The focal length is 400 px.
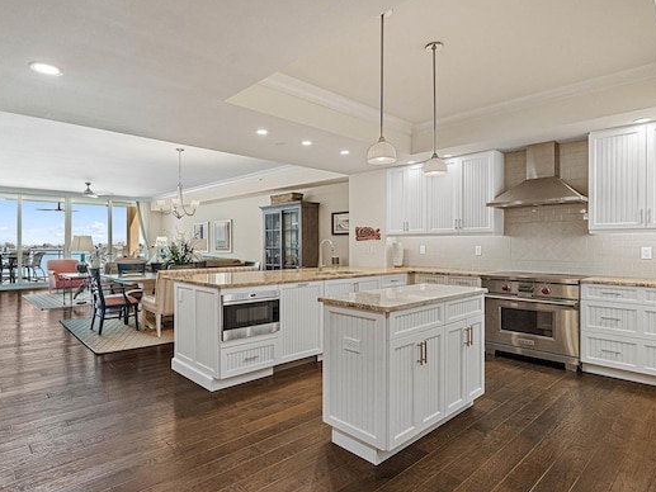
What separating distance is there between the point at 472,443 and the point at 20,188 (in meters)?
12.1

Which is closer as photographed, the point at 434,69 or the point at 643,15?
the point at 643,15

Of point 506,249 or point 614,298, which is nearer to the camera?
point 614,298

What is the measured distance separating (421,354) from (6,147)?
6.97 meters

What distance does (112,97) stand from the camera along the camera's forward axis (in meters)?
2.95

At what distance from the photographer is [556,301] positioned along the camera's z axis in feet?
13.9

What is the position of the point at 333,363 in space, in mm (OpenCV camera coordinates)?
(26, 745, 2537)

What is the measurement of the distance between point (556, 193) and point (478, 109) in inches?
47.2

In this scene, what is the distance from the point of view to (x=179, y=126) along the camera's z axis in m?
3.72

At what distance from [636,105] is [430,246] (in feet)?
9.26

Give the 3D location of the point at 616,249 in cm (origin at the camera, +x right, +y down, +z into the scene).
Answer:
(300, 3, 442)

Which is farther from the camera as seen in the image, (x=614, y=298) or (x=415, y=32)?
(x=614, y=298)

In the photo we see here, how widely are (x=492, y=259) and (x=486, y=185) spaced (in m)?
0.96

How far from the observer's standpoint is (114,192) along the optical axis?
36.1 ft

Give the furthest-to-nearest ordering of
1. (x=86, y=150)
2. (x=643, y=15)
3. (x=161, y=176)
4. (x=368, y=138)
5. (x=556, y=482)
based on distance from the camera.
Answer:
(x=161, y=176), (x=86, y=150), (x=368, y=138), (x=643, y=15), (x=556, y=482)

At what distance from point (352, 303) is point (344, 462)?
3.03 feet

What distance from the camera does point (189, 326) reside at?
3731mm

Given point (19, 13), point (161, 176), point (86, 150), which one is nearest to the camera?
point (19, 13)

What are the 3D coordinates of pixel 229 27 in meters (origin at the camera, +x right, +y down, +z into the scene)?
(-0.54, -1.18, 2.11)

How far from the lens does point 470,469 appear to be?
2.32 m

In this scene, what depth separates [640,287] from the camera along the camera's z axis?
3.81 meters

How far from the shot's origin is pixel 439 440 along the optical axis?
2631 millimetres

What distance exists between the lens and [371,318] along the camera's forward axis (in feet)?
7.63
